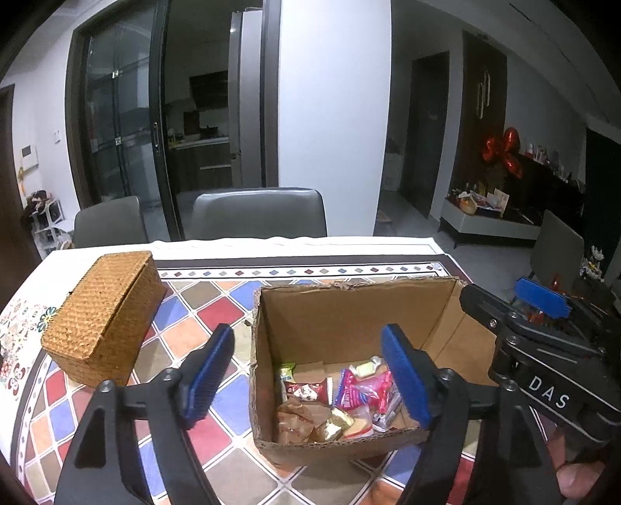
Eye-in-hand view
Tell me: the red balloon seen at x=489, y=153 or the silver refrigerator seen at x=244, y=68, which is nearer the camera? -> the silver refrigerator
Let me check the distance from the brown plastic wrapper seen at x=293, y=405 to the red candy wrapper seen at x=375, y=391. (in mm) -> about 100 millimeters
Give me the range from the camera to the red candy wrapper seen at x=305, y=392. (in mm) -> about 246 millimeters
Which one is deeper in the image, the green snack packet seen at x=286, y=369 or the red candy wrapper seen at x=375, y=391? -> the green snack packet
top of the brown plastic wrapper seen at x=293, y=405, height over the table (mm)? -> about 69 millimeters
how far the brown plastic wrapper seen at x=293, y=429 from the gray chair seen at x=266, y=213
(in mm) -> about 527 millimeters
